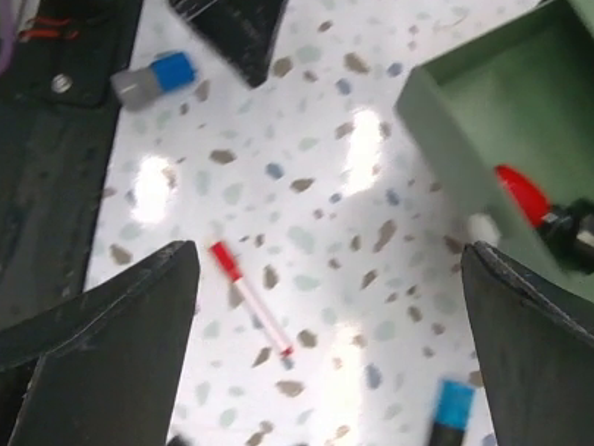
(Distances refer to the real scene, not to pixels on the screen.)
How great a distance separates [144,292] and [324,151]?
397 mm

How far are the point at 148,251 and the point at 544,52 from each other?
0.329 meters

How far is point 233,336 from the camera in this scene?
1.525 ft

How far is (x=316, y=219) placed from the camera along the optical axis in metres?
0.487

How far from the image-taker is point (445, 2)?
1.751 ft

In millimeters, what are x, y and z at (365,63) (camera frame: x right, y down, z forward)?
(63, -145, 516)

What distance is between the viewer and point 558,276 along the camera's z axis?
285 mm

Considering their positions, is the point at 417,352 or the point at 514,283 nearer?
the point at 514,283

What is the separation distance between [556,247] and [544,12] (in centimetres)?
13.6

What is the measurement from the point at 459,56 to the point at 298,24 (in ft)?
0.779

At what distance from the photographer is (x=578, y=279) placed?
33.7 cm

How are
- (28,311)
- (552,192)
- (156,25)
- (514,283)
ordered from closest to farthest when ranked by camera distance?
1. (514,283)
2. (552,192)
3. (28,311)
4. (156,25)

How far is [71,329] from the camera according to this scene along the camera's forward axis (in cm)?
9.1

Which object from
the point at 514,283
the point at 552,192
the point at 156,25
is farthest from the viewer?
the point at 156,25

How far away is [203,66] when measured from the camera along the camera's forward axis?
0.504 metres

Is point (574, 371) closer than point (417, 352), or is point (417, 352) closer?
point (574, 371)

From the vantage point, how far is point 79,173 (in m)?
0.477

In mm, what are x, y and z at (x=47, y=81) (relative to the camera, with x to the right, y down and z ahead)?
(-206, -117, 481)

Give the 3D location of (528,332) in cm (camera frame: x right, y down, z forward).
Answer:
(4.0, 1.9, 9.9)

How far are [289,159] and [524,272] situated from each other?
38.7 centimetres

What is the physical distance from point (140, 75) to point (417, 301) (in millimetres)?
293

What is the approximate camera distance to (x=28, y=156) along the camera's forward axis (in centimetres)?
47.4
